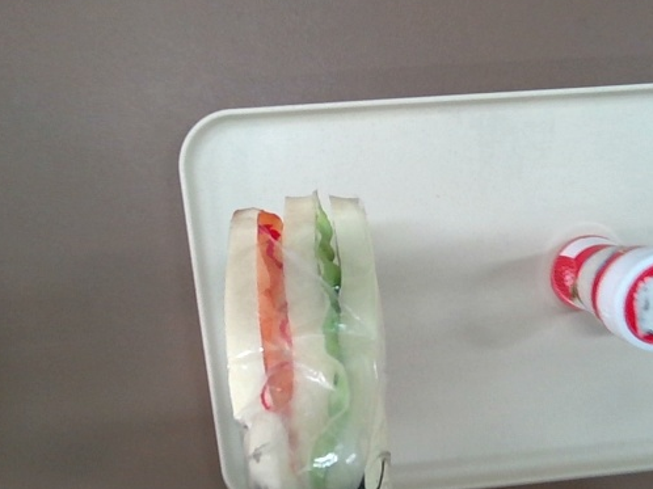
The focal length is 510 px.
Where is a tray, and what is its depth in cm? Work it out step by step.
Location: (514, 391)
Endpoints: (469, 96), (493, 486)
Size in pixels = √((493 - 469)² + (486 - 96)²) = 391 px
Physical size ≈ 26.8 cm
Distance from the camera = focal length · physical size / size in pixels = 510 · 26.8 / 391 = 35.0 cm
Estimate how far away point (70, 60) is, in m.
0.29
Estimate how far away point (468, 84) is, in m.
0.30
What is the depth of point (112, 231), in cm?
31.3
